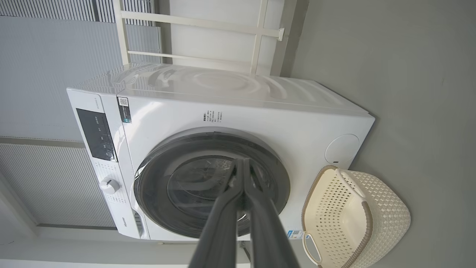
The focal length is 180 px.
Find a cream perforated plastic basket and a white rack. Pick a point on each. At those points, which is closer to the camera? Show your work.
Cream perforated plastic basket: at (356, 214), depth ~ 56.4 cm
White rack: at (258, 31), depth ~ 100.3 cm
Depths: 56.4 < 100.3
Closer: cream perforated plastic basket
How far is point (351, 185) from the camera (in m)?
0.431
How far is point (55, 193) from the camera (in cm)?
153.8
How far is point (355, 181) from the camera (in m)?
0.418
